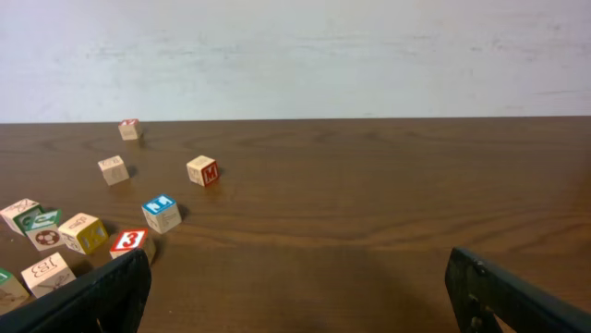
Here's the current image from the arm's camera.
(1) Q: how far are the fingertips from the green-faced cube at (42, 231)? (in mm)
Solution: approx. 361 mm
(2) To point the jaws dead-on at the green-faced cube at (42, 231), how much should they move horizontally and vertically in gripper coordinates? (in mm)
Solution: left by 276 mm / down by 130 mm
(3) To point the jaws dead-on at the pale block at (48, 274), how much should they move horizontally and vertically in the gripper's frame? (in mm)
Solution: left by 219 mm / down by 128 mm
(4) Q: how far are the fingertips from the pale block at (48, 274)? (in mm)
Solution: approx. 284 mm
